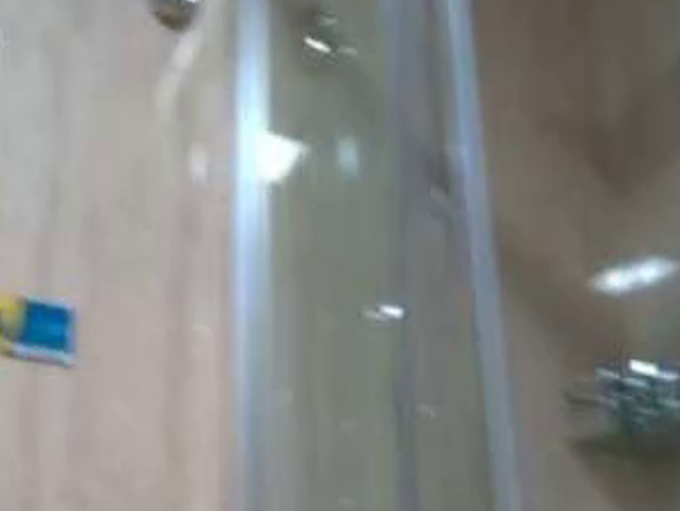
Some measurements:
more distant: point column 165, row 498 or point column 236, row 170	point column 236, row 170
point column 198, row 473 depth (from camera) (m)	1.01
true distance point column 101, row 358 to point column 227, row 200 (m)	0.28
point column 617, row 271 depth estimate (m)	1.38
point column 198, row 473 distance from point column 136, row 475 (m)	0.09
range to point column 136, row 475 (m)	0.97
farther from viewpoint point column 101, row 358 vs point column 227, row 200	point column 227, row 200
